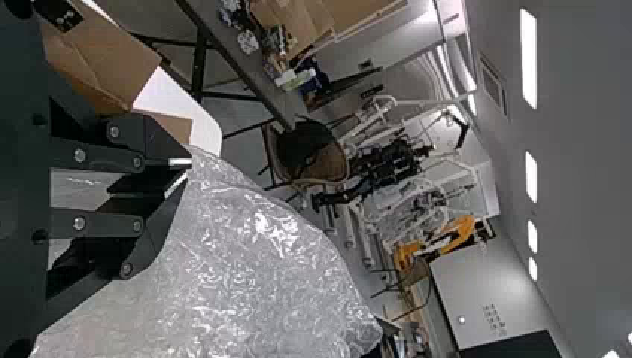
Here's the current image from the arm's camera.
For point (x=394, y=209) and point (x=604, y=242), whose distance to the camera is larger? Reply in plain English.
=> Of point (x=394, y=209) and point (x=604, y=242), the one sitting further away is point (x=394, y=209).
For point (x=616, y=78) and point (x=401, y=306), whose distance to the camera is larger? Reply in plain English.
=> Of point (x=616, y=78) and point (x=401, y=306), the one sitting further away is point (x=401, y=306).
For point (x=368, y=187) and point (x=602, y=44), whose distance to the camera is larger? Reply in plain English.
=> Of point (x=368, y=187) and point (x=602, y=44), the one sitting further away is point (x=368, y=187).
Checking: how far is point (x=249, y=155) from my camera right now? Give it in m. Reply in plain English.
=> From where the picture was taken, point (x=249, y=155) is about 2.73 metres away.
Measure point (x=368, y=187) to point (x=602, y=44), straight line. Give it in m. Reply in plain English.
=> The straight-line distance between point (x=368, y=187) and point (x=602, y=44) is 2.17 metres.
